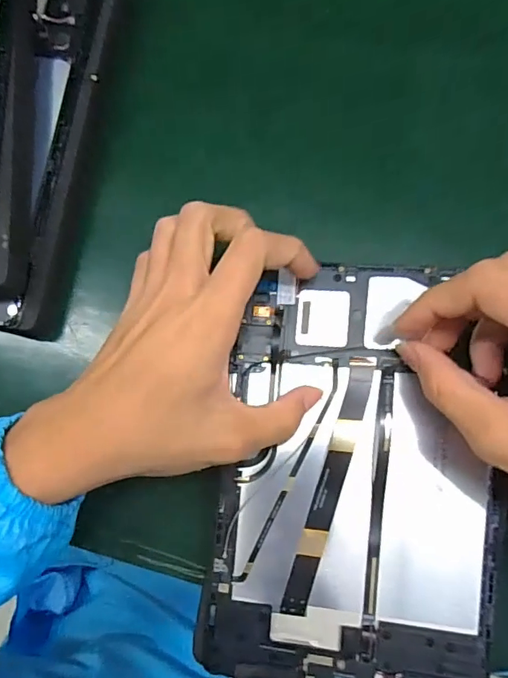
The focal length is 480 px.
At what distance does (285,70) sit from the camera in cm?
34.4

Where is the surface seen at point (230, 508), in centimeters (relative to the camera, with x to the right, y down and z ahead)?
(-1.5, 10.0, 26.9)

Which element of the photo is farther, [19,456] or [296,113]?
[296,113]

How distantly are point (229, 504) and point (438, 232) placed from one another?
0.221 m

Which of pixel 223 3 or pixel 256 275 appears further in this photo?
pixel 223 3

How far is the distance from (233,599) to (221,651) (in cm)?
2.9

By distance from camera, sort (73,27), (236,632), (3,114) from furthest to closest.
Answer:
(73,27) > (3,114) > (236,632)

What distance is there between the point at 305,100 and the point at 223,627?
1.090 ft

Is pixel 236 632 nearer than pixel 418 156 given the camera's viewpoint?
Yes

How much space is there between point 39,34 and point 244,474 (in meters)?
0.306

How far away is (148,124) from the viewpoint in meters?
0.338

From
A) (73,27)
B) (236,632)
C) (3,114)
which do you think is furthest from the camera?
(73,27)

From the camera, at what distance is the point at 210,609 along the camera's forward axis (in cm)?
25.8

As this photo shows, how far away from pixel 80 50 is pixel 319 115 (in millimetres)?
159

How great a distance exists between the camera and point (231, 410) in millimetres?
243

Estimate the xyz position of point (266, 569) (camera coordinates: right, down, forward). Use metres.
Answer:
(0.006, 0.133, 0.263)

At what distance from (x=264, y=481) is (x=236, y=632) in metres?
0.087

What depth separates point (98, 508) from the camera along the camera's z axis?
0.292m

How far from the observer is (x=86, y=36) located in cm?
32.5

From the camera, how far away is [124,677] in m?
0.279

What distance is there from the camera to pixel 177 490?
0.311 m

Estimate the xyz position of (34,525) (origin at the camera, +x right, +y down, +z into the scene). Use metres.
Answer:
(-0.109, 0.092, 0.214)

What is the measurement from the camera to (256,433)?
247 millimetres
